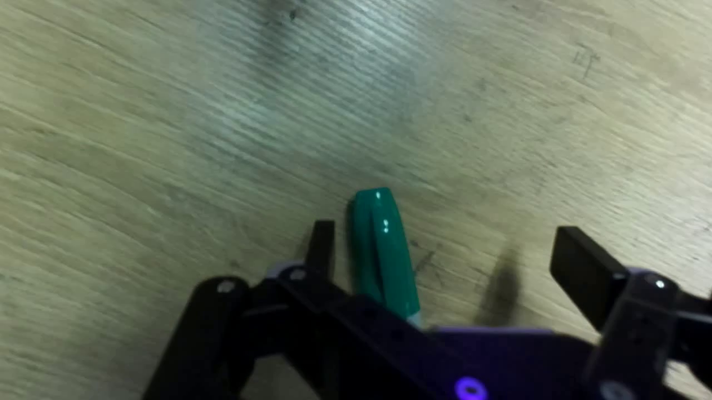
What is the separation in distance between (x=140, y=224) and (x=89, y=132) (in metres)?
0.039

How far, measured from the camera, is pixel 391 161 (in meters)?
0.181

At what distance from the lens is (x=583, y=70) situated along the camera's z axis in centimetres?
20.5

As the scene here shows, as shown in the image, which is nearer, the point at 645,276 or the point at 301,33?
the point at 645,276

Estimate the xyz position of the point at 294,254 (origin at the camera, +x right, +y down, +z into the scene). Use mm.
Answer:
(-27, 22, 170)

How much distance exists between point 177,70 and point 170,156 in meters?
0.035

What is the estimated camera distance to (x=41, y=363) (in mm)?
146

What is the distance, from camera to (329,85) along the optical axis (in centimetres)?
17.7

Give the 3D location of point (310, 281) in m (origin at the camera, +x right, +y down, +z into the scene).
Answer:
(-0.013, 0.022, 0.113)

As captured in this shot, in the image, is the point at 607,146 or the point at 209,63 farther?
the point at 607,146

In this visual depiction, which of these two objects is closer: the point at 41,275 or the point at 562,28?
the point at 41,275

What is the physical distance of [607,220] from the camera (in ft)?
0.675

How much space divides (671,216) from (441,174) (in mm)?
131

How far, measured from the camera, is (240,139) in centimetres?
16.7

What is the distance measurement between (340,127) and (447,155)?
0.168 feet

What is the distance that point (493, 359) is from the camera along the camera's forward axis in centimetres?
8.7

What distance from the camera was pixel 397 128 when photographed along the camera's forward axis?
183 mm

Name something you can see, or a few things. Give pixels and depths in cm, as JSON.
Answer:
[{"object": "green cap", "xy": [384, 250], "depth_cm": 16.2}]
